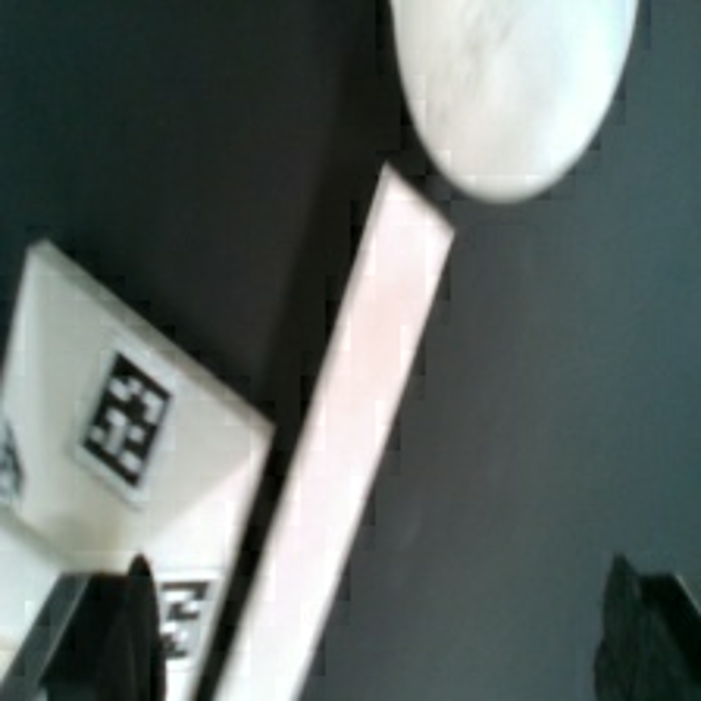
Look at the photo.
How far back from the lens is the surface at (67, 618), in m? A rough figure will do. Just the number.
0.07

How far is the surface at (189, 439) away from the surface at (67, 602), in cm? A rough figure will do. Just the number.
9

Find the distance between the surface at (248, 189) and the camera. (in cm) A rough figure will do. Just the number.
17

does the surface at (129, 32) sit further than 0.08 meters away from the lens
yes

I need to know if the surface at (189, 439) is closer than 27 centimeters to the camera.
yes

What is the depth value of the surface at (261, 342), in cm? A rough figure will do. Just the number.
18

